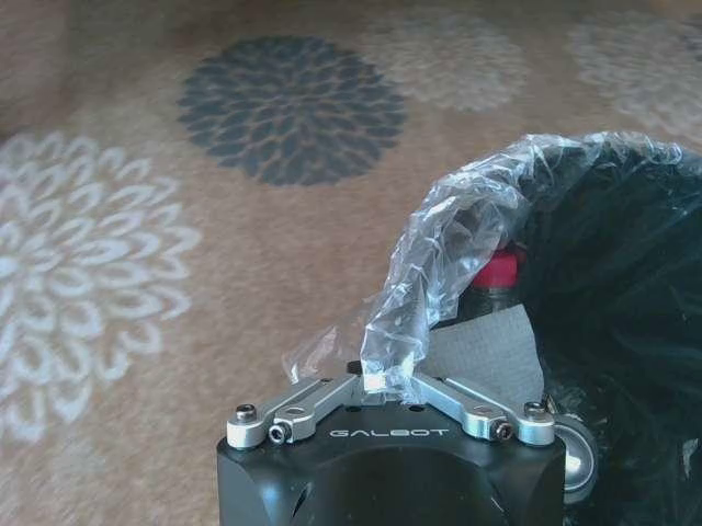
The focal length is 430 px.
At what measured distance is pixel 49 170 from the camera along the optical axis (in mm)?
594

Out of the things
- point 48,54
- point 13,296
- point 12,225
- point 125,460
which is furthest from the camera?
point 48,54

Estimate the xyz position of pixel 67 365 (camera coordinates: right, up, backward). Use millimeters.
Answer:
(-312, -106, -468)

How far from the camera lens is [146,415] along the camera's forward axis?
45.2 cm

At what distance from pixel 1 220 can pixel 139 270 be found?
0.19m

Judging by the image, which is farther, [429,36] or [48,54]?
[429,36]

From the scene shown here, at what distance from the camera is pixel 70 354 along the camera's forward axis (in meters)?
0.47

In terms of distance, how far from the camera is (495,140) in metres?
0.74

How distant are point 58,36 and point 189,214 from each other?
0.45 m

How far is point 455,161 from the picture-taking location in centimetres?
70.0

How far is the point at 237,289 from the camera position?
0.54 m

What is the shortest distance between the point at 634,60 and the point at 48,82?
1.12 m

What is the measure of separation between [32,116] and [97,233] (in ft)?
0.82

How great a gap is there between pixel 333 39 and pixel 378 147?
0.29 meters

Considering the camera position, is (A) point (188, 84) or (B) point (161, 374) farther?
(A) point (188, 84)

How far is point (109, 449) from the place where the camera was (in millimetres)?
432

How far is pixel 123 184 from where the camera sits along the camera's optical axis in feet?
1.96

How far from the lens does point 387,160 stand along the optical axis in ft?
2.24

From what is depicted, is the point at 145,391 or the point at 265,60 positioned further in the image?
the point at 265,60

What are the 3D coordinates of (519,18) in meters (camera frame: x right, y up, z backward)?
(0.368, 0.556, -0.949)

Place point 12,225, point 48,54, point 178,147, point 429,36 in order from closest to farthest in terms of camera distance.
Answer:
point 12,225 < point 178,147 < point 48,54 < point 429,36

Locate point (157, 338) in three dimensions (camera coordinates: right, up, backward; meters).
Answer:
(-0.225, -0.080, -0.496)

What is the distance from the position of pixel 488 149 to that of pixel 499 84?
0.18 meters
